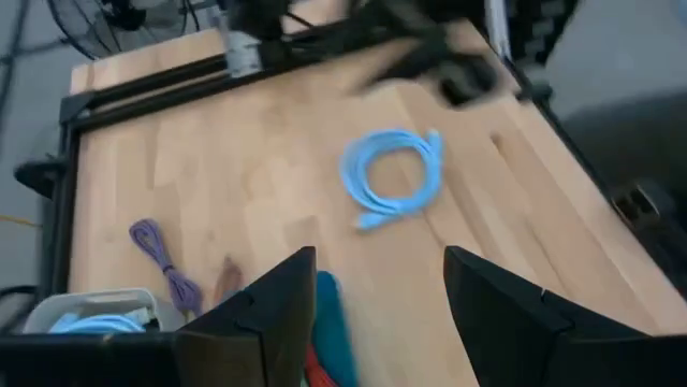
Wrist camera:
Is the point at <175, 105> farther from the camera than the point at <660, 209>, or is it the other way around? point at <175, 105>
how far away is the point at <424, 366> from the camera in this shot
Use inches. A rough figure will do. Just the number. 15
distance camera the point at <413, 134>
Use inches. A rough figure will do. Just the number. 20
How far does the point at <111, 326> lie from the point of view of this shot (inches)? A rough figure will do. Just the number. 14
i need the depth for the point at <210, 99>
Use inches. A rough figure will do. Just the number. 23
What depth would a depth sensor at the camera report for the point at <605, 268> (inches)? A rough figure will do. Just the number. 16
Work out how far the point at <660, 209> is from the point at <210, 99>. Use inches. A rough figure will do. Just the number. 26
